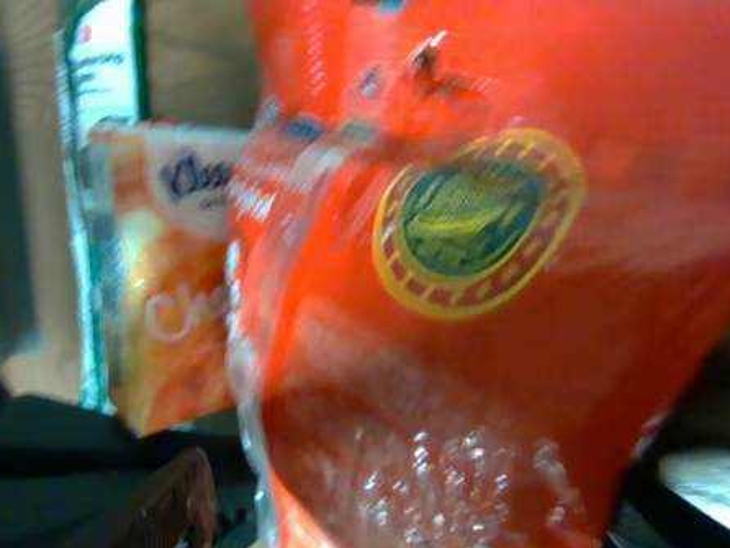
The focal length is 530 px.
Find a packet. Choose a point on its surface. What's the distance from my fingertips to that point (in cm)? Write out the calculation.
Where the fingertips would meet: at (373, 487), depth ~ 9.5 cm
Packet: at (156, 205), depth ~ 11.9 cm
Ahead = object depth - fingertip depth = 11.9 - 9.5 = 2.4 cm
Right of the fingertips ~ -4.9 cm
Down from the fingertips ~ -5.4 cm
Total distance = sqrt(ahead**2 + right**2 + down**2) = sqrt(2.4**2 + (-4.9)**2 + (-5.4)**2) = 7.7 cm
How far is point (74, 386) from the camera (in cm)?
45.3
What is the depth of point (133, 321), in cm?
12.5
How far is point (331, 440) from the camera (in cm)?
8.8
